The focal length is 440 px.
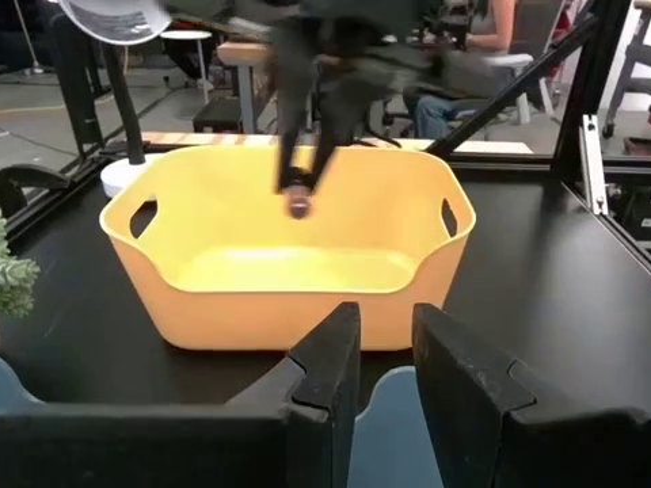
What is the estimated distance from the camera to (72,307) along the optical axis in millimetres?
453

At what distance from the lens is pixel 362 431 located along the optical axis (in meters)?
0.223

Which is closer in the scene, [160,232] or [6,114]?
[160,232]

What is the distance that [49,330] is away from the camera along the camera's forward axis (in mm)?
422

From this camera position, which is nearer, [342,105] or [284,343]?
[342,105]

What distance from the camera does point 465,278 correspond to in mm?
475

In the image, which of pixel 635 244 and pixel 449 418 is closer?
pixel 449 418

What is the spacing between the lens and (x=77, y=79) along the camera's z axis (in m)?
2.773

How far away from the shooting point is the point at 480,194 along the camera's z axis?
0.661m

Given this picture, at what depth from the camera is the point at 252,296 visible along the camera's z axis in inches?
13.37

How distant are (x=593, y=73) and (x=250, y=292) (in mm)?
576

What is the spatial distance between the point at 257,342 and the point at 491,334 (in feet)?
0.695

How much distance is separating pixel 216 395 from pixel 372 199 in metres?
0.267

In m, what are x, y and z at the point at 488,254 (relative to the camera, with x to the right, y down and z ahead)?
(0.198, 0.012, 0.522)

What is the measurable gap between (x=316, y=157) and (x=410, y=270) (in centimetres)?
25.5

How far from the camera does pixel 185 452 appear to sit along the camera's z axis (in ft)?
0.114

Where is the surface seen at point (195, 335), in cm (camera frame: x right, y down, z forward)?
(-10.9, 7.8, 37.7)

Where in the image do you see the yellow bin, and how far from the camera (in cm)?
(221,293), 34.1 cm
